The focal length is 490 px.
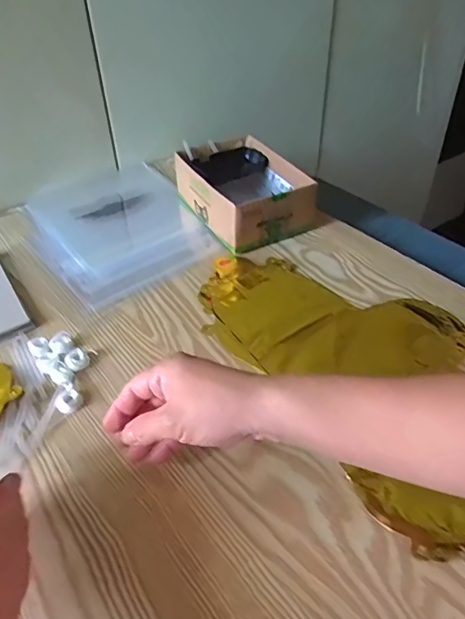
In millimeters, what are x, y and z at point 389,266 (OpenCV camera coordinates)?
(193, -53, 604)

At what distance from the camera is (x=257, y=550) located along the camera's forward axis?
0.355 m

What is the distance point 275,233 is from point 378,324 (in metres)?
0.197

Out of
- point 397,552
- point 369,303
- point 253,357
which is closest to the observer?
point 397,552

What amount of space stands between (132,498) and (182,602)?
0.087m

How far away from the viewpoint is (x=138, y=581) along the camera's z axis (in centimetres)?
34.2

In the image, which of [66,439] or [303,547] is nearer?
[303,547]

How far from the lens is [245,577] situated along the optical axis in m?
0.341

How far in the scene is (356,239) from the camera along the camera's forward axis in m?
0.654

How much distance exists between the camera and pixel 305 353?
499mm

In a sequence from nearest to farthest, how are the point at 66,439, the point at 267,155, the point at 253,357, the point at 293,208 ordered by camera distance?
the point at 66,439 → the point at 253,357 → the point at 293,208 → the point at 267,155

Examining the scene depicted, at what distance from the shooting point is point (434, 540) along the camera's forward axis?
1.168 ft

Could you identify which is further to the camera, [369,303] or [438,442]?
[369,303]

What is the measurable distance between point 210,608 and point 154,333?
27.7 centimetres

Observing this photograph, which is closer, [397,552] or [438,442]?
[438,442]

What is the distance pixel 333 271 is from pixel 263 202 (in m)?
0.120

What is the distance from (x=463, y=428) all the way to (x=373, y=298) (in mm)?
304

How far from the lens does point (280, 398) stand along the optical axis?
30.7 cm

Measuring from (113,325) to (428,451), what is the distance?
0.362 m

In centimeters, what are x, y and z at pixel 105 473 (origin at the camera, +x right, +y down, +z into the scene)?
(-10.4, 13.5, 40.5)

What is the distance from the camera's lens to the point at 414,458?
0.290 meters

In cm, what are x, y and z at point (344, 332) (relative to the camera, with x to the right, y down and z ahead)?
(11.7, 2.4, 51.5)

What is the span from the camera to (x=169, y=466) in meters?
0.408
